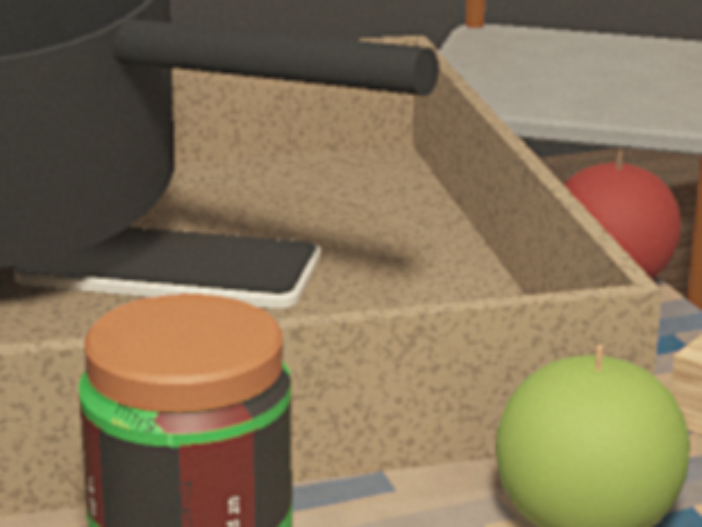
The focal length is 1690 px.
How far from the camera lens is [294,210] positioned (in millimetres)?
1013

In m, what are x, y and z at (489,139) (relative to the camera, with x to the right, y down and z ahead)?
(0.078, -0.069, 0.945)

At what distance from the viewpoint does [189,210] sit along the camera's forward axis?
1.012 m

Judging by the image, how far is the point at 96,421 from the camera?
61.1 centimetres

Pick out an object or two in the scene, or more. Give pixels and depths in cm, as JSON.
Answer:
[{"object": "jar", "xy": [187, 459], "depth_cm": 60.2}, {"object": "pot", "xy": [48, 112], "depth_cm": 80.7}]

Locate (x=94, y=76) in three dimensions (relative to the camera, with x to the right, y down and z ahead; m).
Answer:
(-0.122, -0.089, 0.813)

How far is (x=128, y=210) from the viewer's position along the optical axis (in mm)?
873

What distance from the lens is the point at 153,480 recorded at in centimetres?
60.7

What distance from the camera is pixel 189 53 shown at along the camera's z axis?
0.789m

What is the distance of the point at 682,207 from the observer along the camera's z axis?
2.625m

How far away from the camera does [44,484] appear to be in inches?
27.97
